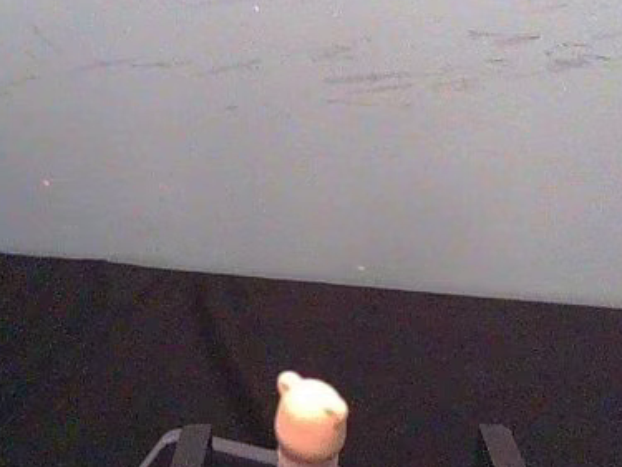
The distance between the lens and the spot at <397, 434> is 359 millimetres.
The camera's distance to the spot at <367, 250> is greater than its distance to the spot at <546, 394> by 124 millimetres.
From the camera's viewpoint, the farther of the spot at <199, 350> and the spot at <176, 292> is the spot at <176, 292>.
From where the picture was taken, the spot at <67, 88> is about 520 millimetres away.
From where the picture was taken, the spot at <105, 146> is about 534 millimetres away.
